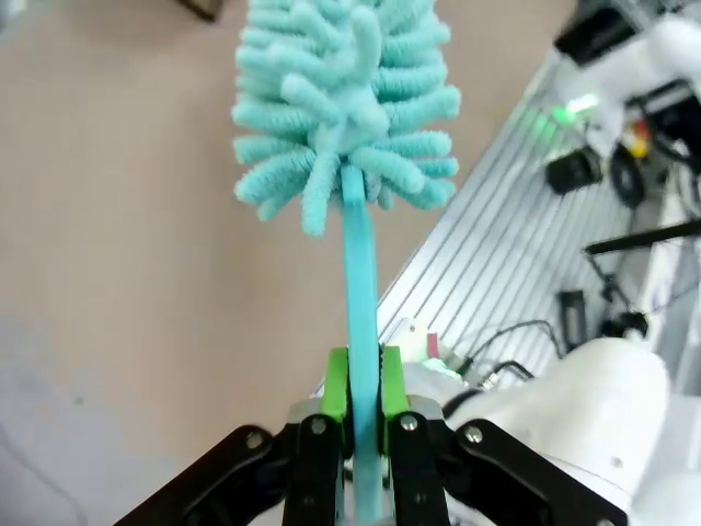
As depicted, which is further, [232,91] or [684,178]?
[684,178]

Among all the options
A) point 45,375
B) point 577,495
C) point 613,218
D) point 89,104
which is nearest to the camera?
point 577,495

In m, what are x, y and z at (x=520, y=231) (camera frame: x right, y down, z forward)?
(0.327, -0.072, 0.718)

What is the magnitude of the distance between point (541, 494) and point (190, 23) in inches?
21.47

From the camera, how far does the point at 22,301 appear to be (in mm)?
315

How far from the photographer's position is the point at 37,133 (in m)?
0.332

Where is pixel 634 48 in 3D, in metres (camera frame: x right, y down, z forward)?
(0.599, -0.466, 0.592)

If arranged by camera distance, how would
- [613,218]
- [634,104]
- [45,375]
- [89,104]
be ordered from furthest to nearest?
[613,218] > [634,104] > [89,104] > [45,375]

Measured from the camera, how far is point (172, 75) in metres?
0.392

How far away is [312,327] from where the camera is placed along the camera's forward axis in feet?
1.378

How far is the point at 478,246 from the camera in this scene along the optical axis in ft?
2.228

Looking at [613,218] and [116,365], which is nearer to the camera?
[116,365]

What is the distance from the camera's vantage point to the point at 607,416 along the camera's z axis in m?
0.241

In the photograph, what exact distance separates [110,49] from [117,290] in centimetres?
29.2

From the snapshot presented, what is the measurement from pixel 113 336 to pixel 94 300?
4.2 centimetres

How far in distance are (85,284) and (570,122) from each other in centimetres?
97.4

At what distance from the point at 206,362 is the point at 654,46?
3.047 feet

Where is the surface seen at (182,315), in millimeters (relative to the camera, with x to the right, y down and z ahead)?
(-171, 46, 376)

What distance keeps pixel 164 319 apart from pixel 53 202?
7.14 inches

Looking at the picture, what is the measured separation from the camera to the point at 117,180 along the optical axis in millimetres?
364

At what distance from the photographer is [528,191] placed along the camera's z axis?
0.739 meters

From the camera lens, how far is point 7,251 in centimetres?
31.2

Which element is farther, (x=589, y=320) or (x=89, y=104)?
(x=589, y=320)
